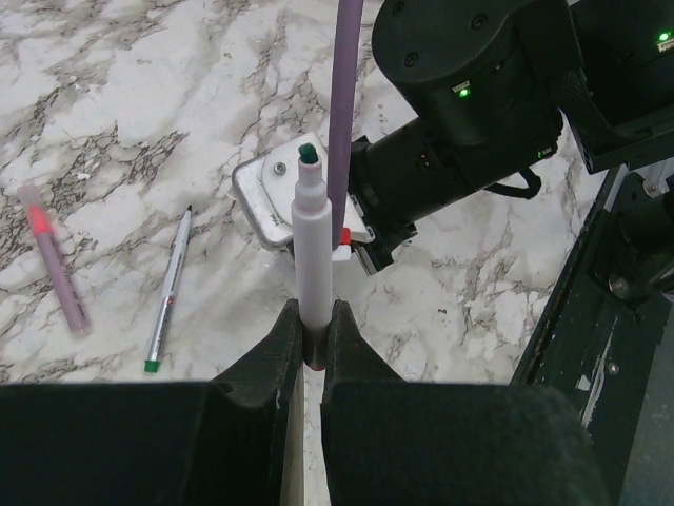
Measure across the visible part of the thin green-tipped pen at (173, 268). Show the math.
Physical size ≈ 13.2 cm
Opposite edges: (150, 372), (188, 207)
Apparent size = √((188 − 150)² + (372 − 207)²) = 169 px
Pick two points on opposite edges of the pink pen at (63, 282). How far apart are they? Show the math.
Physical size ≈ 12.0 cm
Opposite edges: (25, 187), (84, 336)
Apparent size = √((84 − 25)² + (336 − 187)²) = 160 px
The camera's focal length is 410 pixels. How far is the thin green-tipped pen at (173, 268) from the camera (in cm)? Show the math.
Distance from the camera = focal length × physical size ÷ apparent size = 410 × 13.2 ÷ 169 = 32.0 cm
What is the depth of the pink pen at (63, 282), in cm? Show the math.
Distance from the camera = focal length × physical size ÷ apparent size = 410 × 12.0 ÷ 160 = 30.8 cm
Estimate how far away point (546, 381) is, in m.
0.405
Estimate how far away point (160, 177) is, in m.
0.345
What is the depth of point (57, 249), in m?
0.301
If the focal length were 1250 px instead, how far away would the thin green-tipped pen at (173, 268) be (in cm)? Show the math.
Distance from the camera = focal length × physical size ÷ apparent size = 1250 × 13.2 ÷ 169 = 97.6 cm
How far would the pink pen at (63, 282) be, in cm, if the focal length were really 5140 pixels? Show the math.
Distance from the camera = focal length × physical size ÷ apparent size = 5140 × 12.0 ÷ 160 = 385.5 cm
